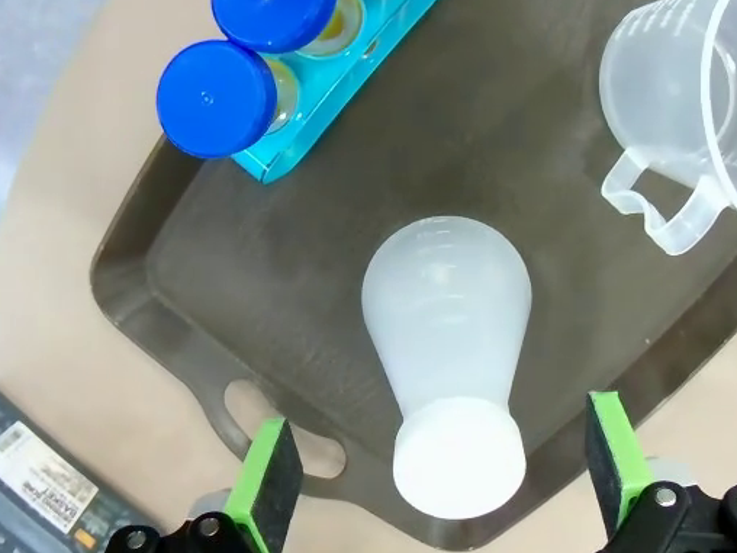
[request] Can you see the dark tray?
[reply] Yes.
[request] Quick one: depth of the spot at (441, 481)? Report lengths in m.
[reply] 0.140 m.
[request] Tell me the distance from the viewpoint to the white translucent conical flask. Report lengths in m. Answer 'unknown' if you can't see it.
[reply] 0.168 m.
